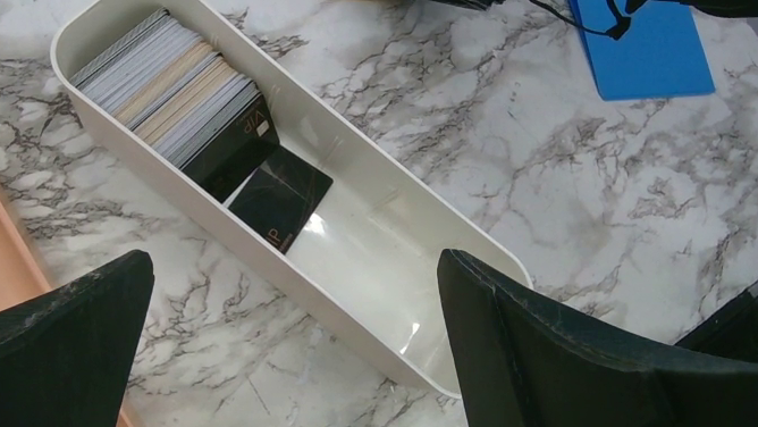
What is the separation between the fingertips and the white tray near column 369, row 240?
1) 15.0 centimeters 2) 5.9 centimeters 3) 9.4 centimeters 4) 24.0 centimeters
4) 24.0 centimeters
